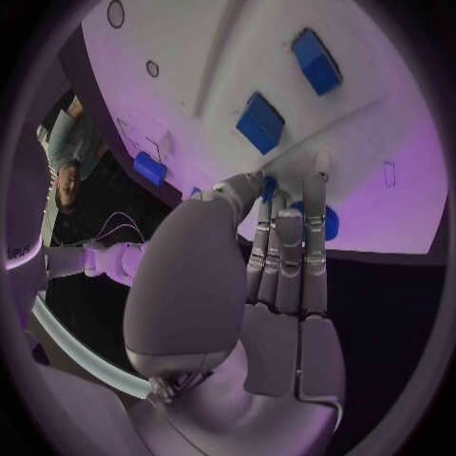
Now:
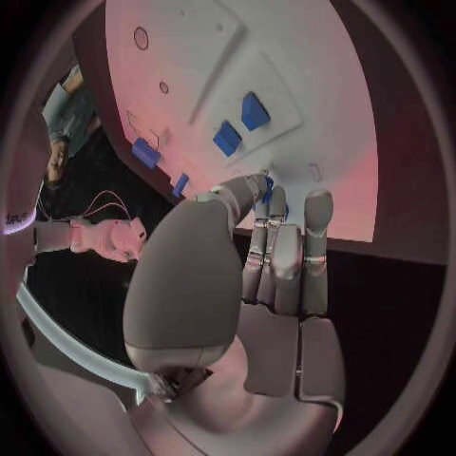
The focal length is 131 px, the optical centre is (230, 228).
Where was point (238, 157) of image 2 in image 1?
[279, 153]
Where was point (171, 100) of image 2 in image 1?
[165, 85]
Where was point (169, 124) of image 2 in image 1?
[169, 124]
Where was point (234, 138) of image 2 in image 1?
[272, 120]
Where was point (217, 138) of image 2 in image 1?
[243, 123]
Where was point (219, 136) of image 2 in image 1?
[248, 118]
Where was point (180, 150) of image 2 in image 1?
[189, 158]
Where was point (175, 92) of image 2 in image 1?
[168, 71]
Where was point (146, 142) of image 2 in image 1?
[148, 156]
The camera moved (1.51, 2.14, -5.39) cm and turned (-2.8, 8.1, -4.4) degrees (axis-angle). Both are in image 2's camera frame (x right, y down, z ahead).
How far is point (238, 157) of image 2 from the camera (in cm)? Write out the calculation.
Same point in image 1: (279, 153)
Lens distortion: too large to triangulate
Depth ~ 14.4 cm
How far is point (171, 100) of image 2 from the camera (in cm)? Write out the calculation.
Same point in image 1: (165, 85)
Lens distortion: too large to triangulate
Depth ~ 11.3 cm
